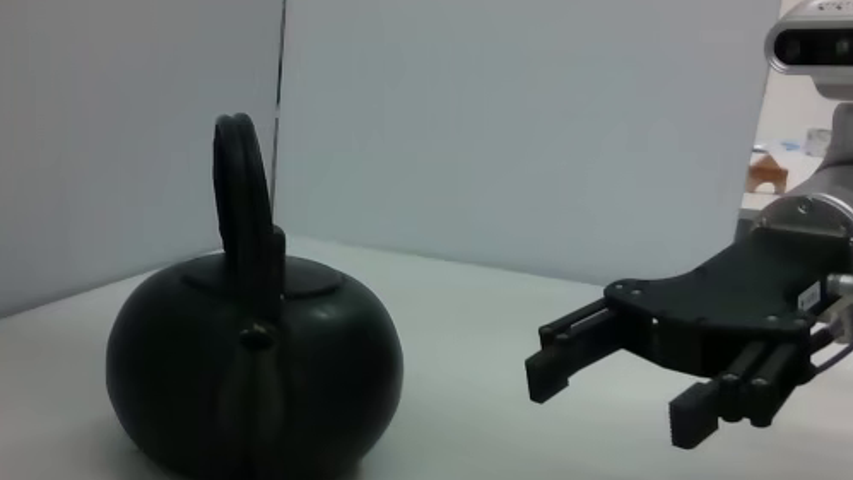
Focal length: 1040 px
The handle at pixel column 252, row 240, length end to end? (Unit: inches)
3.3 in
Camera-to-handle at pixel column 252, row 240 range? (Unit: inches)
16.0 in
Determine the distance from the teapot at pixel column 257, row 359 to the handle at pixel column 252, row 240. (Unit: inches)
1.8 in
